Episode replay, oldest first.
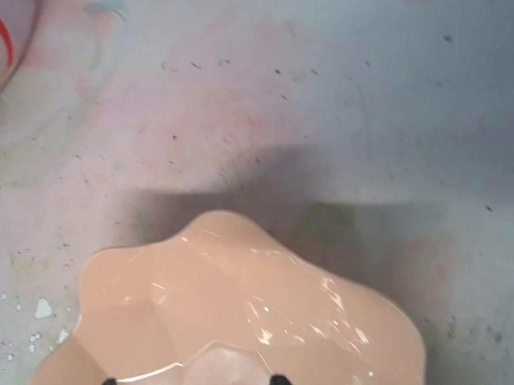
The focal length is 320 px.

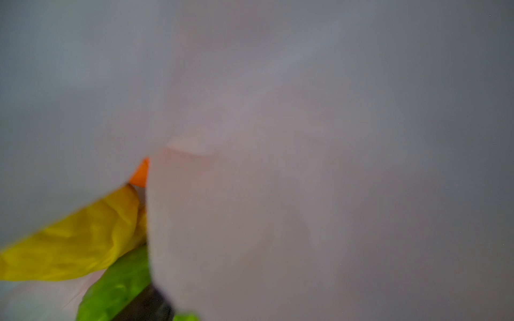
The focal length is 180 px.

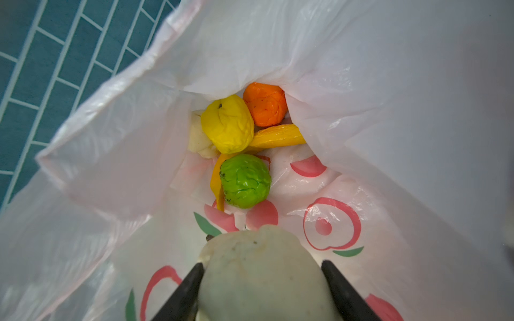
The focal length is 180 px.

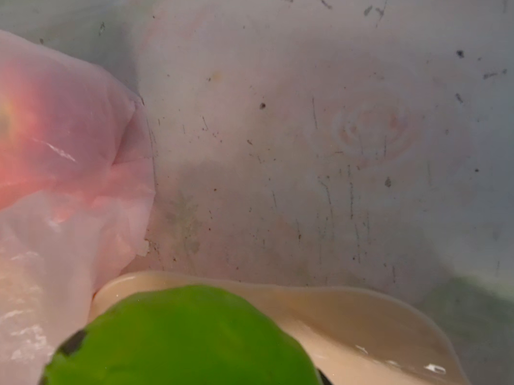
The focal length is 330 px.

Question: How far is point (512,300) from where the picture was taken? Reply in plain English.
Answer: Point (512,300) lies at roughly 7.0 inches from the camera.

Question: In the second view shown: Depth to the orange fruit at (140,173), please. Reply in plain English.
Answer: The camera sees the orange fruit at (140,173) at a depth of 4.6 inches.

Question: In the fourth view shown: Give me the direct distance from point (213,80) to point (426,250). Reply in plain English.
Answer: Point (213,80) and point (426,250) are 5.5 inches apart.

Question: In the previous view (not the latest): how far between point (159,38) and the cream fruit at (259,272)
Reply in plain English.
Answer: Between point (159,38) and the cream fruit at (259,272), the distance is 3.9 inches.

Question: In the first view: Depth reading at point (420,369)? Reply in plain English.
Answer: From the lens, point (420,369) is about 6.3 inches away.

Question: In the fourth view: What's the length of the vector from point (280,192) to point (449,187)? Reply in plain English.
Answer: Point (449,187) lies at a distance from point (280,192) of about 3.1 inches.

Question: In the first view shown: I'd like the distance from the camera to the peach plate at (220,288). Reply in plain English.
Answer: The range from the camera to the peach plate at (220,288) is 8.5 inches.

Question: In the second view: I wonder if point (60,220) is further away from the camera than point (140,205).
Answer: no

